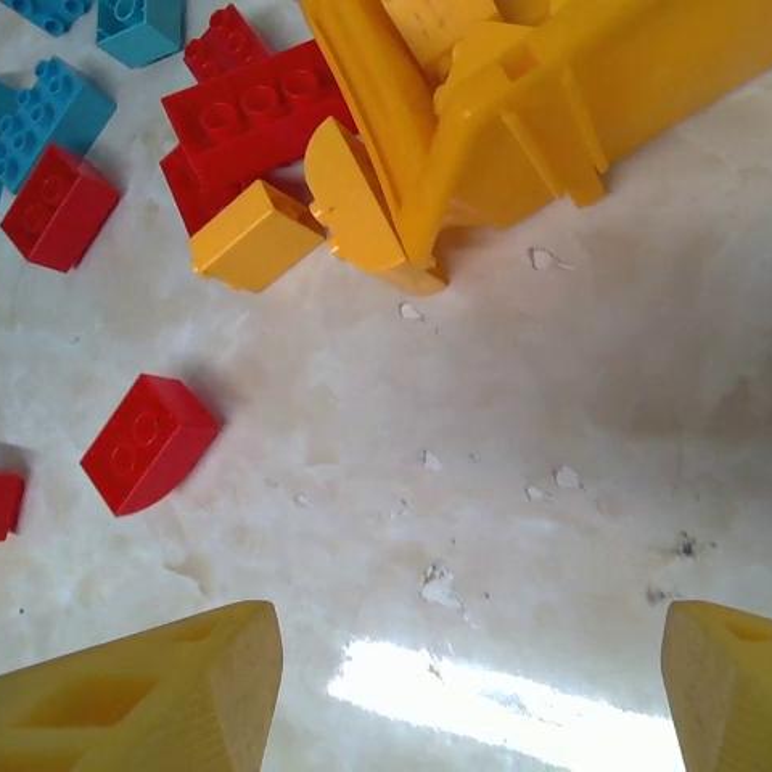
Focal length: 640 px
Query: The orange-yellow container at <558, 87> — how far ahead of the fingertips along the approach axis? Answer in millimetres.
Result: 89 millimetres.
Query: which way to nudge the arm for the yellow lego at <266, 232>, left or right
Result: Left.
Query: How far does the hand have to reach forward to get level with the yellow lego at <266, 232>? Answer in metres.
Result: 0.162 metres.
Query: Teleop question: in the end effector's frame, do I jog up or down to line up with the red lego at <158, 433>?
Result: Down.
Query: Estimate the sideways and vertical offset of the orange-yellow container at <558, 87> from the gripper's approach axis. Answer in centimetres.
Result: 2.0 centimetres to the right, 7.3 centimetres up.
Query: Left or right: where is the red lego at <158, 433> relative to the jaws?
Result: Left.
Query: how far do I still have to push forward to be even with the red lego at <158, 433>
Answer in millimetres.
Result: 142 millimetres.
